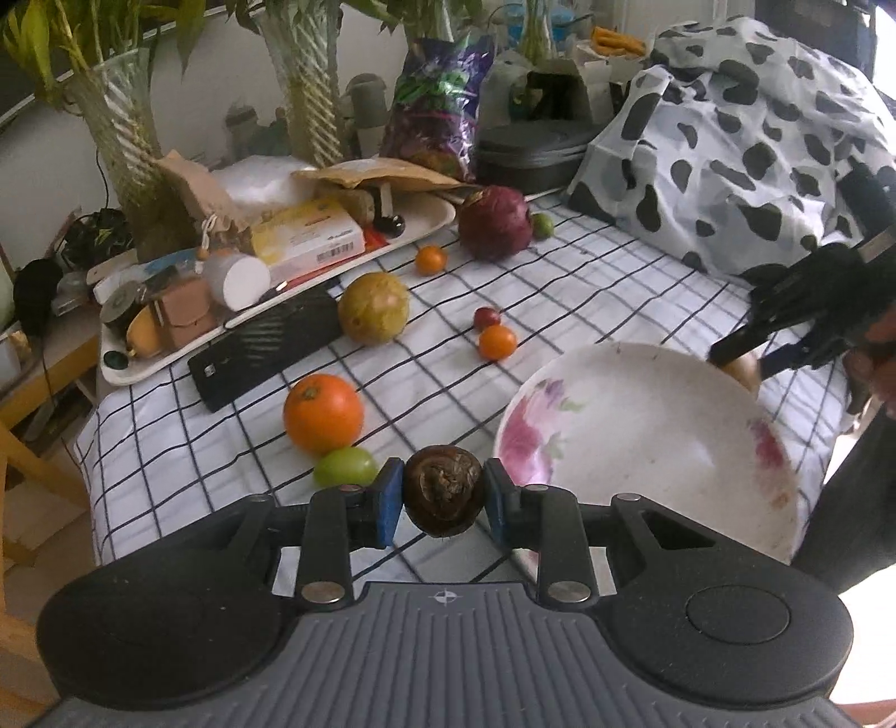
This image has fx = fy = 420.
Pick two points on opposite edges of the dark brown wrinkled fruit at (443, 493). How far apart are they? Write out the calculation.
True size: about 3.1 cm
Opposite edges: (443, 445), (443, 537)
Size in the image = 537 - 445 = 92 px
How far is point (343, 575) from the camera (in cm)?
6.6
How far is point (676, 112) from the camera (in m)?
0.430
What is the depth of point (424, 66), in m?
0.450
